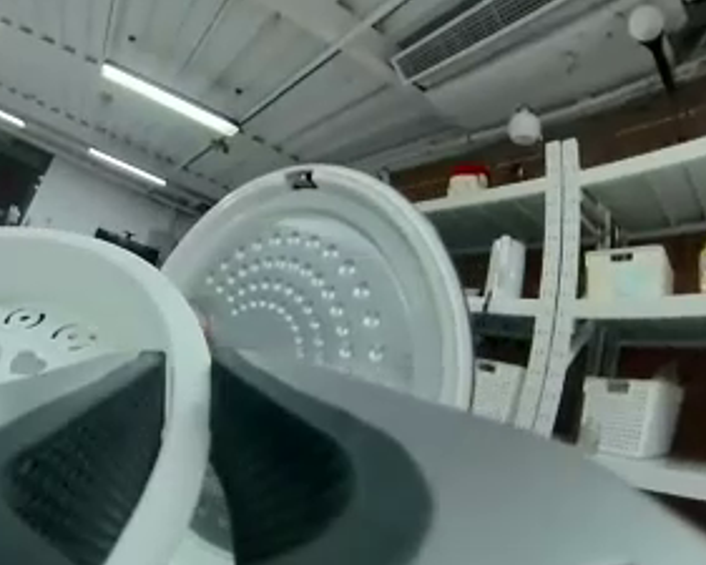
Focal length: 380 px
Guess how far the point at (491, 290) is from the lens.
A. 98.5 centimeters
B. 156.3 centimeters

B. 156.3 centimeters

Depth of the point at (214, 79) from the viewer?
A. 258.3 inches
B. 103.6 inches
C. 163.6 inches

B. 103.6 inches

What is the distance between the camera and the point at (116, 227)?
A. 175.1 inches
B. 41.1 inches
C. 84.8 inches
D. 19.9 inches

A. 175.1 inches

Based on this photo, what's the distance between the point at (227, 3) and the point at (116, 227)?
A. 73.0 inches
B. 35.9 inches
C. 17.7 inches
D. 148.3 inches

D. 148.3 inches

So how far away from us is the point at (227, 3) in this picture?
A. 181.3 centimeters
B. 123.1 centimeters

A. 181.3 centimeters

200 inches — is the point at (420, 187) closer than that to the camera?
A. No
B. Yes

B. Yes

